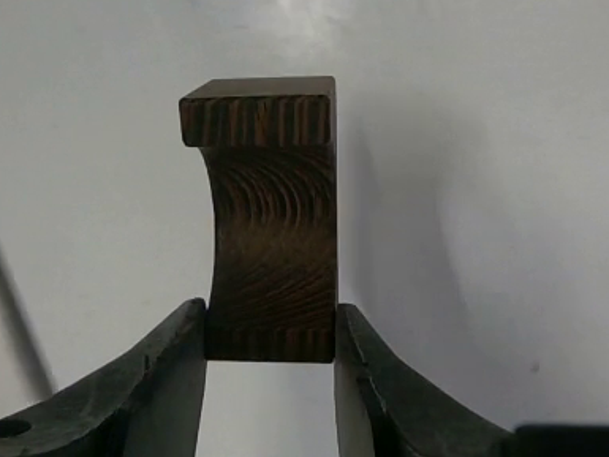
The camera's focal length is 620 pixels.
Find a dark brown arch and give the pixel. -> column 268, row 223
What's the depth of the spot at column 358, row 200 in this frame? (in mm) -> 206 millimetres.
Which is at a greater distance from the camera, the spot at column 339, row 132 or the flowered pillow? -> I don't see any flowered pillow in this image.
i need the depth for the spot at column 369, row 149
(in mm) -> 200 millimetres.
